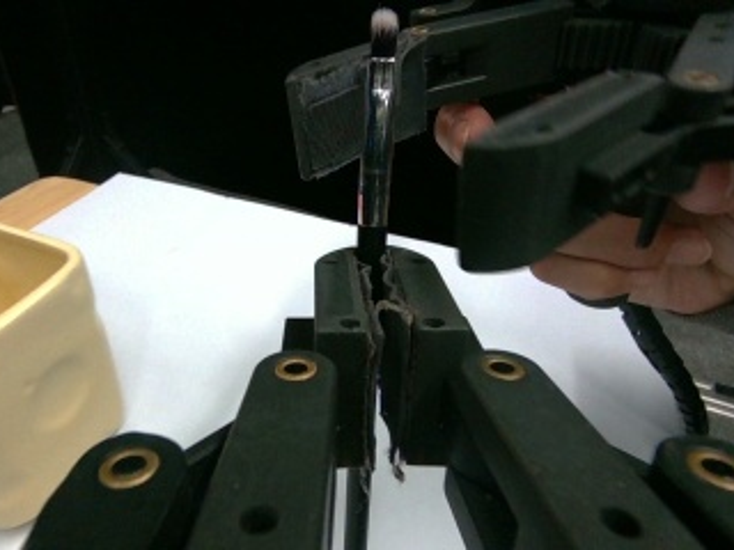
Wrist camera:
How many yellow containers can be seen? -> There is one yellow container in view.
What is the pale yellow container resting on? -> The pale yellow container is on a white surface.
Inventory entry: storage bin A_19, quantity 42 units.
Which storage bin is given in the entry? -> Storage bin A_19
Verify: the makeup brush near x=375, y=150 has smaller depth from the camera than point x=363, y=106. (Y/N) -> Y
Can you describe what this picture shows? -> A black gripper holds a slim brush upright over a white surface, with a pale yellow container on the left and a hand near another black gripper on the right.
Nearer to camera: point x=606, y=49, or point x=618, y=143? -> That would be point x=618, y=143.
